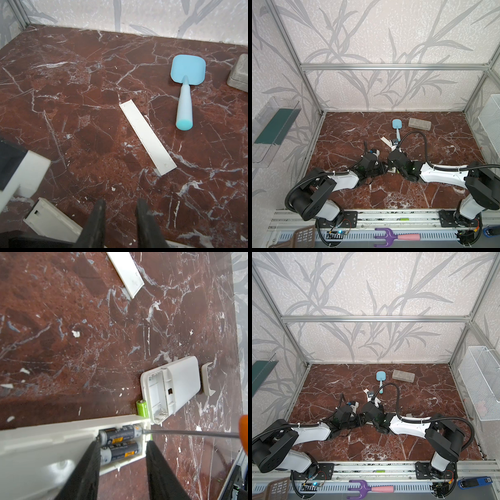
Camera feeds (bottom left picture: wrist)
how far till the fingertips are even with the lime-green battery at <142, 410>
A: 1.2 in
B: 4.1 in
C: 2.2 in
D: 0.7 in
C
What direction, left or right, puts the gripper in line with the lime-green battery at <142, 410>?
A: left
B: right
B
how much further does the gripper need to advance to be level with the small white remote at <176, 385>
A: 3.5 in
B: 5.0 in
A
